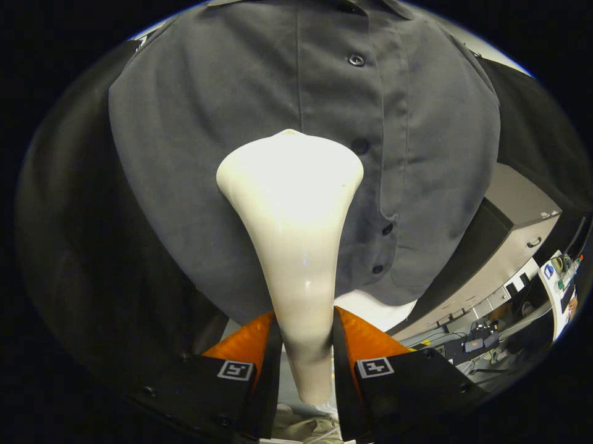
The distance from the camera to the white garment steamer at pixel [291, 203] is 11.1 centimetres.
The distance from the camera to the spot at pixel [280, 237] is 11.1 centimetres.
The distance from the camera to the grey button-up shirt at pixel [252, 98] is 11.1 centimetres.
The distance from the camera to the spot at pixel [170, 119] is 10.3 centimetres.
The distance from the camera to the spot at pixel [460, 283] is 29.6 centimetres.
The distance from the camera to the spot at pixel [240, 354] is 7.9 centimetres.
